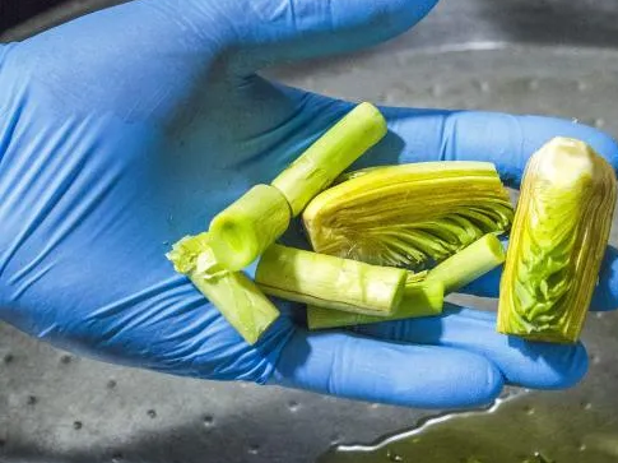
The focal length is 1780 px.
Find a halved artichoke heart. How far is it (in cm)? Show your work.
Position in the image: (409, 213)
Edge pixels: (305, 226), (509, 198)
Apparent span = √((509 - 305)² + (226 - 198)²) = 206 px
Real span ≈ 5.8 cm
Distance from the camera = focal length × real span / apparent span = 1780 × 5.8 / 206 = 50.1 cm
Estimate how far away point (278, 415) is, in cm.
53.4
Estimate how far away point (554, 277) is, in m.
0.482
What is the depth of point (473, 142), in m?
0.524
